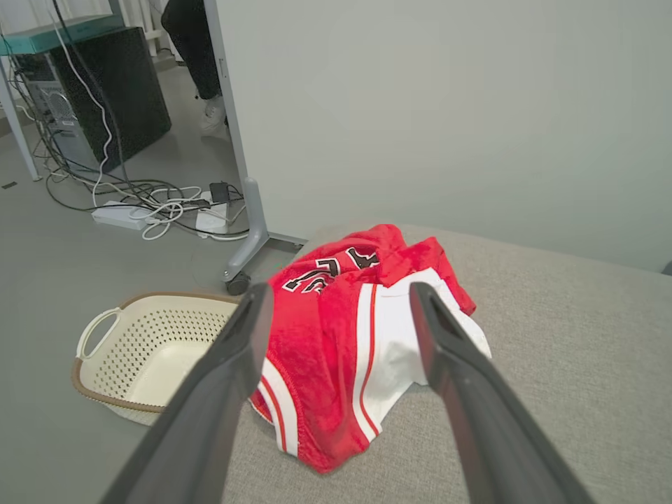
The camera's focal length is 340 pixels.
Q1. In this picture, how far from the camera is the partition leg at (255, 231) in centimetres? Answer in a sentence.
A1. From the lens, the partition leg at (255, 231) is about 91cm away.

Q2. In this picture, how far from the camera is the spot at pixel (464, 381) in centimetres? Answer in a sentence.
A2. From the lens, the spot at pixel (464, 381) is about 7cm away.

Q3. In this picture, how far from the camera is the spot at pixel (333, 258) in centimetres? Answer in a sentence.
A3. From the lens, the spot at pixel (333, 258) is about 29cm away.

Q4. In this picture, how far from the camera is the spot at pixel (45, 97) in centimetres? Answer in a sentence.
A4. From the lens, the spot at pixel (45, 97) is about 107cm away.

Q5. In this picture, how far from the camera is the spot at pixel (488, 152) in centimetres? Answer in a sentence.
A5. From the lens, the spot at pixel (488, 152) is about 63cm away.

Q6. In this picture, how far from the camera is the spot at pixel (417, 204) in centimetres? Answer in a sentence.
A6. From the lens, the spot at pixel (417, 204) is about 75cm away.

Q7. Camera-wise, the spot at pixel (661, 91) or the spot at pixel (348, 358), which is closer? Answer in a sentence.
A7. Between the spot at pixel (661, 91) and the spot at pixel (348, 358), the one closer to the camera is the spot at pixel (348, 358).

